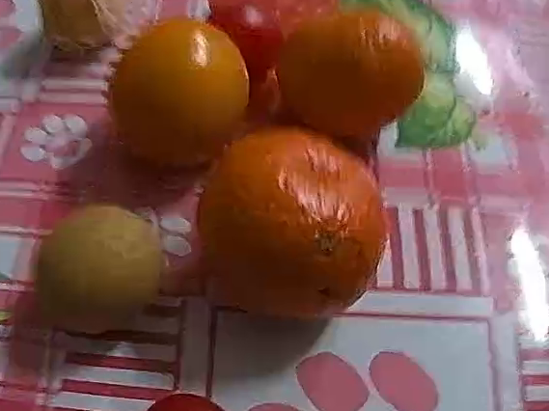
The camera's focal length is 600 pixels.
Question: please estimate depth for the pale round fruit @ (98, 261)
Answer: About 114 mm

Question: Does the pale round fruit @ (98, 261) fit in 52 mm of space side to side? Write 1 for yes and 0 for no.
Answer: 1

